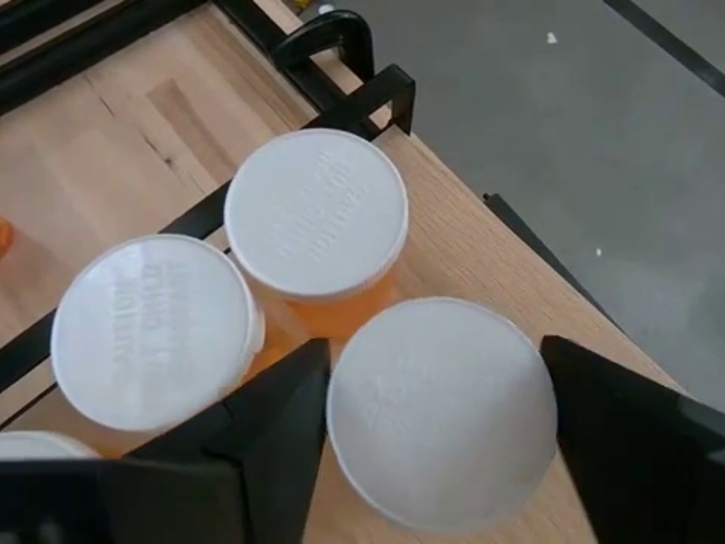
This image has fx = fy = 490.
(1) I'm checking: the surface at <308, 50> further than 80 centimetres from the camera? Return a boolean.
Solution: False
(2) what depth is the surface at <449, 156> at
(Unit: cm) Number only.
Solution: 133.2
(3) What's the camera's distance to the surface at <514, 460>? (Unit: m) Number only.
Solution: 0.093
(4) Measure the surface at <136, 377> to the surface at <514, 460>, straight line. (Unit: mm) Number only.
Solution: 78
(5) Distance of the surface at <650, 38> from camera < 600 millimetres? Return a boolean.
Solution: False
